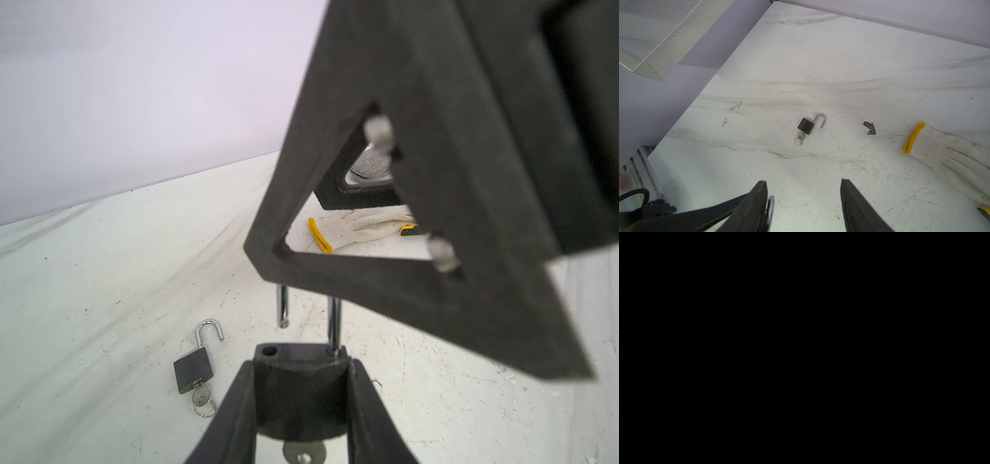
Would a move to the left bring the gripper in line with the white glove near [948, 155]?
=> no
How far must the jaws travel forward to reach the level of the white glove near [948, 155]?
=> 10.8 centimeters or so.
